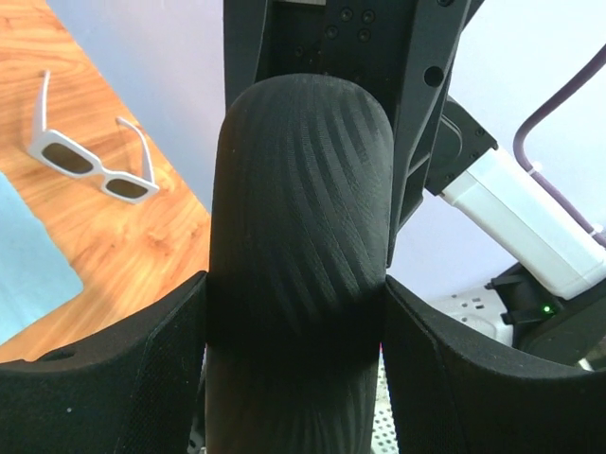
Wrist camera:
[request] I'm checking: the surface at (503, 296) further than 100 cm from the camera?
[reply] no
[request] How far into the scene is the surface at (204, 127), counting from the camera, in centimetres? A rough figure will do. Tell me briefly.
[reply] Estimated at 66 cm.
[request] Give me the direct distance from the surface at (71, 135) to the surface at (347, 267). Report lengths in centimetres. A rough figure will do. Tell me briefly.
[reply] Roughly 48 cm in a straight line.
[request] Compare the surface at (501, 332) with the surface at (71, 135): which one is closer to the camera? Tell me briefly.
[reply] The surface at (501, 332) is the nearer one.
[request] In the actual world, the surface at (503, 296) is how far from the surface at (45, 165), in centimetres? A rough figure will do. Tell me briefly.
[reply] Somewhere around 49 cm.
[request] Hey, which is nearer the camera, the surface at (419, 388) or the surface at (45, 165)? Tell me briefly.
[reply] It looks like the surface at (419, 388) is nearer.
